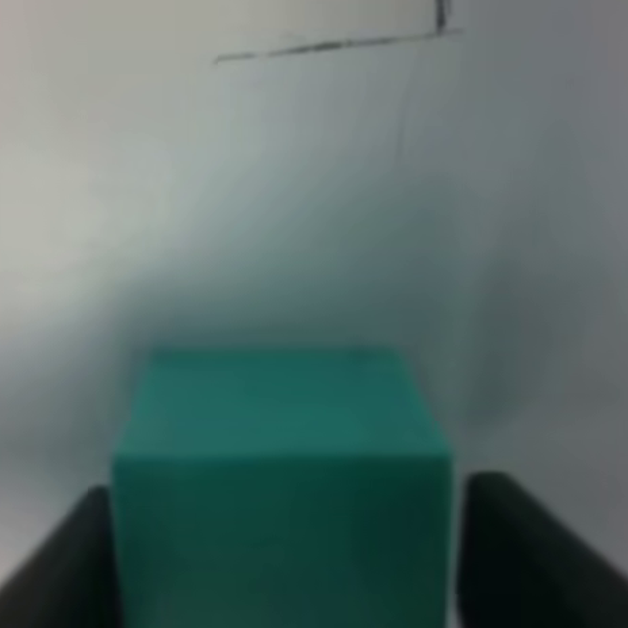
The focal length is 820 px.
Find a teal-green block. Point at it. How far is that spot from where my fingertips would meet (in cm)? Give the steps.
Where the fingertips would meet: at (281, 519), depth ≈ 12.0 cm
Teal-green block: at (282, 450), depth ≈ 9.8 cm
Forward = object depth - fingertip depth = 9.8 - 12.0 = -2.2 cm
Right of the fingertips ≈ 0.0 cm
Down from the fingertips ≈ -1.4 cm
Distance = sqrt(forward^2 + right^2 + down^2) = sqrt((-2.2)^2 + 0.0^2 + (-1.4)^2) = 2.6 cm
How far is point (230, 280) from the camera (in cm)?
12.1
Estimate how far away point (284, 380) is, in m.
0.116
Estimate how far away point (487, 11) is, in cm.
11.3
